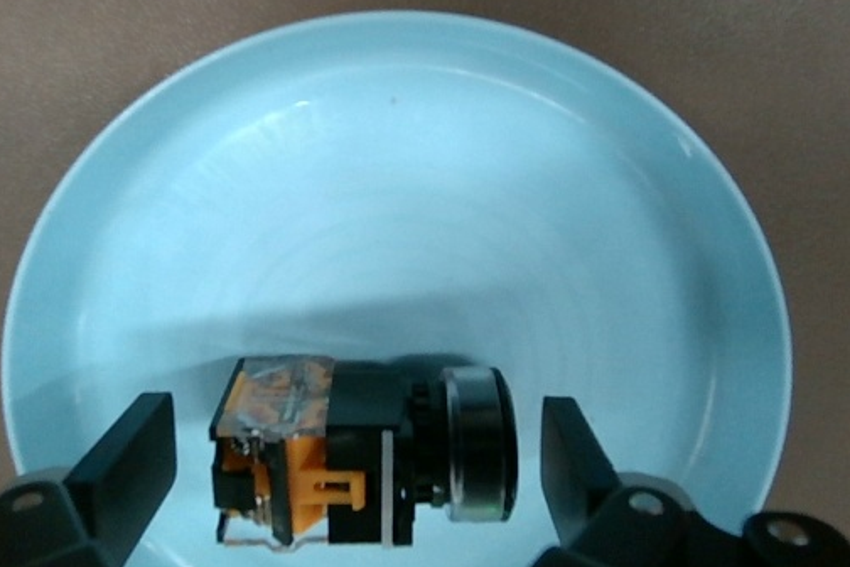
Prompt: my fingertips and the orange switch at pixel (360, 446), less than 10 millimeters apart? (Y/N)
(Use 'none' if it's out of view.)
Response: N

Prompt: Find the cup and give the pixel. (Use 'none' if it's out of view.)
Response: none

Prompt: Locate the light blue plate and estimate the distance from the camera (millimeters). (Use 'none' if it's out of view.)
Response: (395, 198), 157 millimeters

